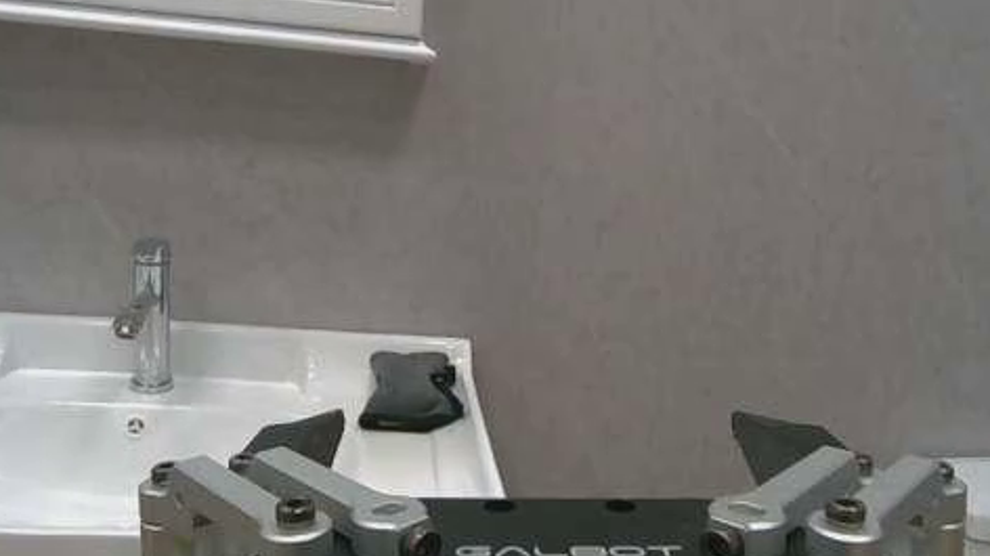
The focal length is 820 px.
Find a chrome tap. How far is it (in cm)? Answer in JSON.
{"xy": [143, 322], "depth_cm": 93.8}
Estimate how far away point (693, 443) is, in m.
1.217
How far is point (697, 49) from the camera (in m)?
1.114
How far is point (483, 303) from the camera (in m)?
1.143
